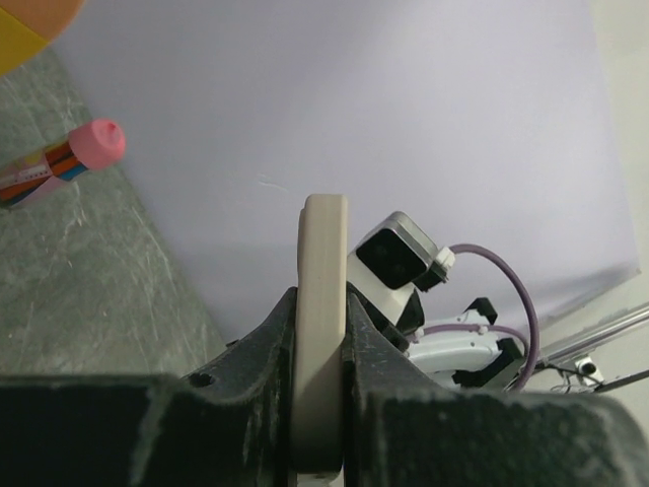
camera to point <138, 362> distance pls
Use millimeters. Somewhere near 530 mm.
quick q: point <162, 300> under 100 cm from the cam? yes
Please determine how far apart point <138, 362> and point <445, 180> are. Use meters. ~0.600 m
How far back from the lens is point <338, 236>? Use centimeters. The camera is 11.3 cm from point <338, 236>.
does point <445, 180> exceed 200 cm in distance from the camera no
